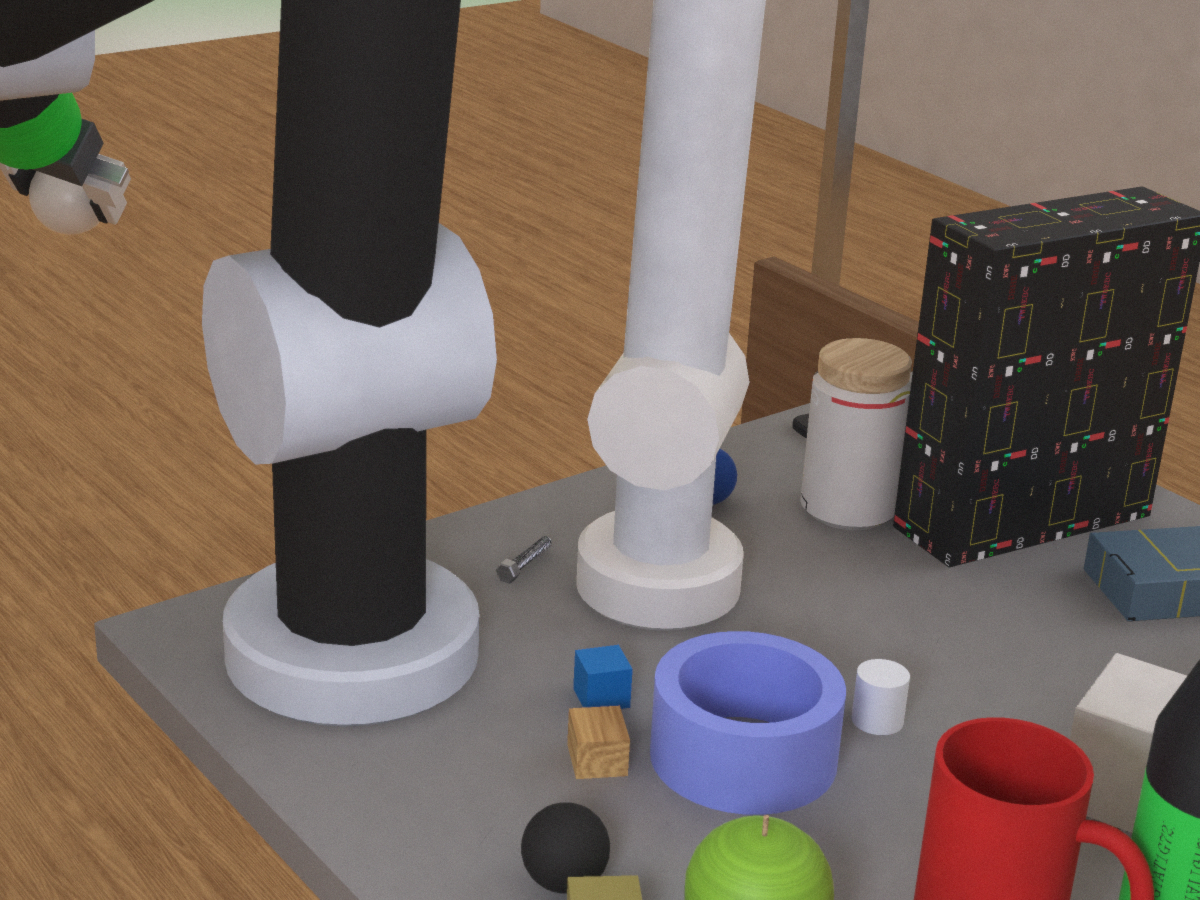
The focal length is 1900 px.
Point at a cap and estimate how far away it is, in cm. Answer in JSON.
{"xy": [880, 697], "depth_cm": 103.2}
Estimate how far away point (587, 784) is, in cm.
99.1
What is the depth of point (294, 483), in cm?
100.2
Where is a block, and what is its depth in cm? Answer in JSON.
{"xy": [602, 677], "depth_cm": 104.2}
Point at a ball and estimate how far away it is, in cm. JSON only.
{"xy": [564, 845], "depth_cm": 88.9}
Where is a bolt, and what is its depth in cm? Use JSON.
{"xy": [515, 565], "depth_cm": 117.1}
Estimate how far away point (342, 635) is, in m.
1.034
